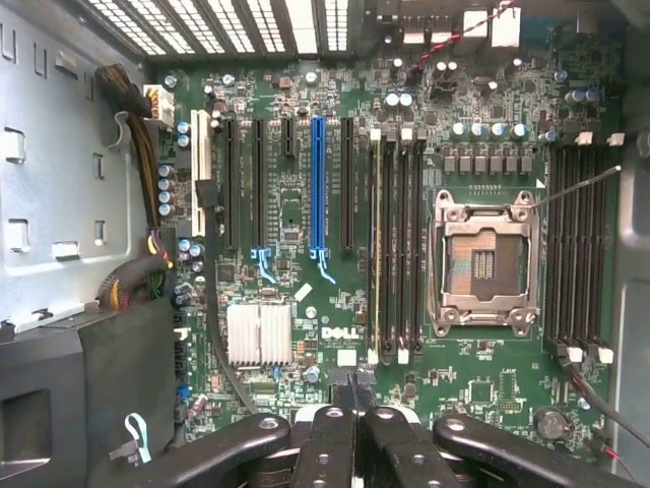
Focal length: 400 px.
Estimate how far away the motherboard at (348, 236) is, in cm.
28.5
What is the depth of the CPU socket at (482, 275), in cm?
27.9
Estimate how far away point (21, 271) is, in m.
0.176
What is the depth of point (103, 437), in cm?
19.4
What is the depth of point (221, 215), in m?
0.290
